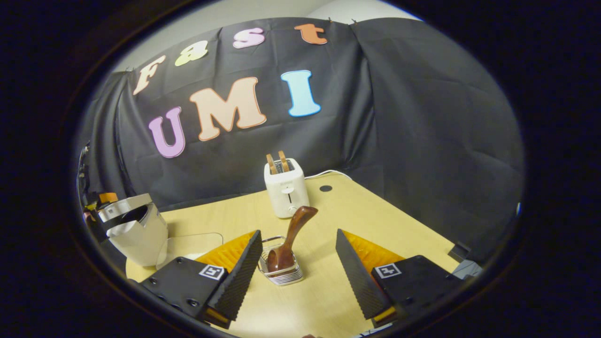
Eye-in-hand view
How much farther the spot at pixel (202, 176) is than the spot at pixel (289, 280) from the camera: 46.6 centimeters.
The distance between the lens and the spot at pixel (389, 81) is 58.8 centimeters.
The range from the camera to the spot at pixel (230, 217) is 53.2 centimeters.
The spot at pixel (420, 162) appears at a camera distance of 58.4 centimeters.
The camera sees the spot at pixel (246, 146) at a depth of 73.3 centimeters.
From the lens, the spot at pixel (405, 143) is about 64.9 centimeters away.
